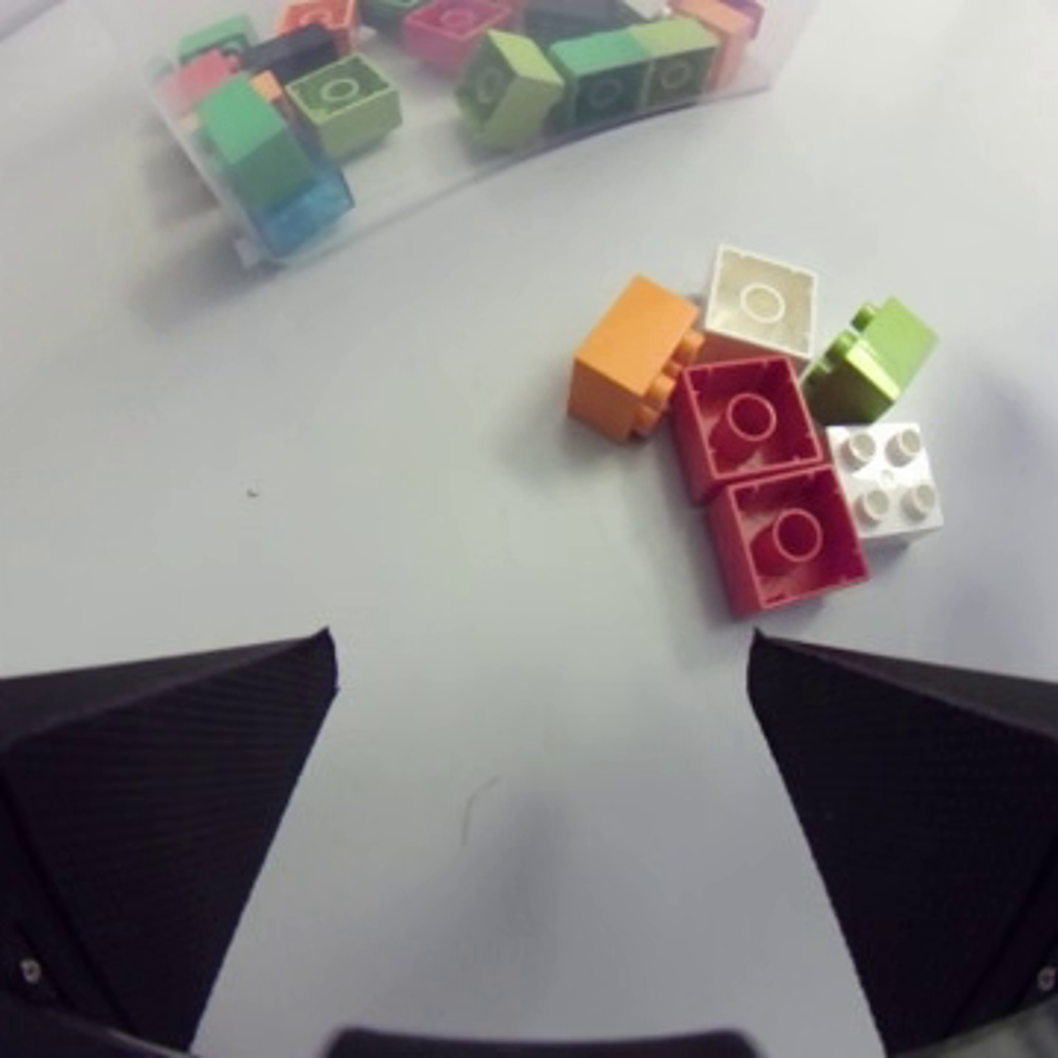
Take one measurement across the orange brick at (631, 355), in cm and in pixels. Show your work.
Physical size ~ 4.2 cm
Edges: (594, 431), (665, 289)
Size in the image = sqrt((665 - 594)**2 + (431 - 289)**2) = 159 px
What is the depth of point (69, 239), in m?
0.210
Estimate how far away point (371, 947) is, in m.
0.138
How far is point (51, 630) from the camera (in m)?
0.161
